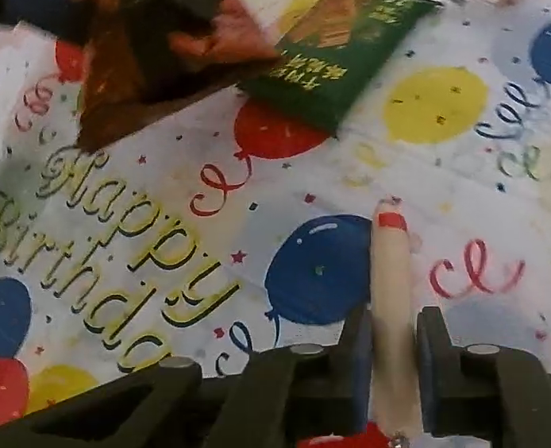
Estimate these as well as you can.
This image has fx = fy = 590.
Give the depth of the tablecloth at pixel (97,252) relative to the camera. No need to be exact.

Roughly 22 centimetres

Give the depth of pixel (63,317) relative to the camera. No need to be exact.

Roughly 21 centimetres

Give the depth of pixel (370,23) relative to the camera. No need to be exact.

Roughly 23 centimetres

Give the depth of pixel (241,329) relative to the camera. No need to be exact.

Roughly 19 centimetres

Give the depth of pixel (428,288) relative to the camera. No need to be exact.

Roughly 18 centimetres

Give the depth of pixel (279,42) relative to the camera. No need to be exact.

Roughly 24 centimetres

